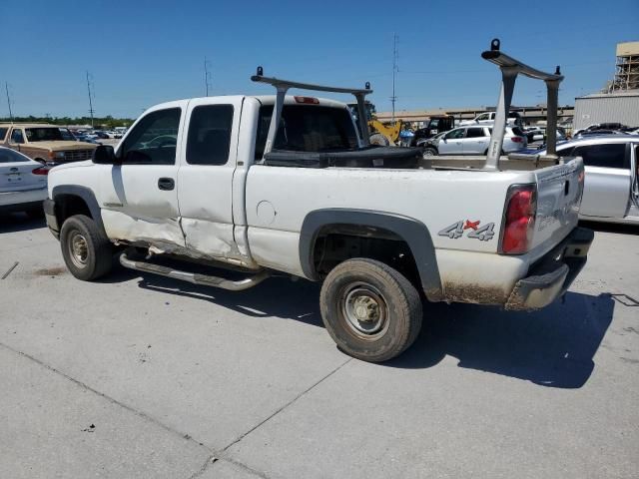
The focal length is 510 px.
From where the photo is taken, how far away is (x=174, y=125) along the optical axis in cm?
494

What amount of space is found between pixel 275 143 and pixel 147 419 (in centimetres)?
251

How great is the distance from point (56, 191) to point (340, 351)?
13.3 feet

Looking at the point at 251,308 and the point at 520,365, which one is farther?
the point at 251,308

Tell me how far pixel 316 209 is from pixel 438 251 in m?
0.98

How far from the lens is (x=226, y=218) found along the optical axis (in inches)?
175

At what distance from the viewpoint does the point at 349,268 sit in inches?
151

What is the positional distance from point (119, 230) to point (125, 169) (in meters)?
0.70

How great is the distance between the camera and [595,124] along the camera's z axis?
3453 centimetres

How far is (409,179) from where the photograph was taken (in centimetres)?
344

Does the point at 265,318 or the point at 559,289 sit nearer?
the point at 559,289

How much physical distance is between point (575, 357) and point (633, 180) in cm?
514

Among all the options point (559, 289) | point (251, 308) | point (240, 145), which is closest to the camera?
point (559, 289)

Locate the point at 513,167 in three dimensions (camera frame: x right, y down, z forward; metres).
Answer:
(1.89, -0.70, 4.96)

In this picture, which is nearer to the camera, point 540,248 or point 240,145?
point 540,248

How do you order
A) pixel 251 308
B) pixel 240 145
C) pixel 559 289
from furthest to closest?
pixel 251 308 > pixel 240 145 > pixel 559 289

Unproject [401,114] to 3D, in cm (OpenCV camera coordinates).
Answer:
(1174, -1786, 7269)

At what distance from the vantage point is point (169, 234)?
5004 mm

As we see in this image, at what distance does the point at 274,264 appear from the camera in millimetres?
4340

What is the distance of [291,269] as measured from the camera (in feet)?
13.9

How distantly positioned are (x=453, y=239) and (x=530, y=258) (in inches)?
20.3

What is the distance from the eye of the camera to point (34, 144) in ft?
44.6

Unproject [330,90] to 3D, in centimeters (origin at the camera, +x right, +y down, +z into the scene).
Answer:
(12, -159, 542)
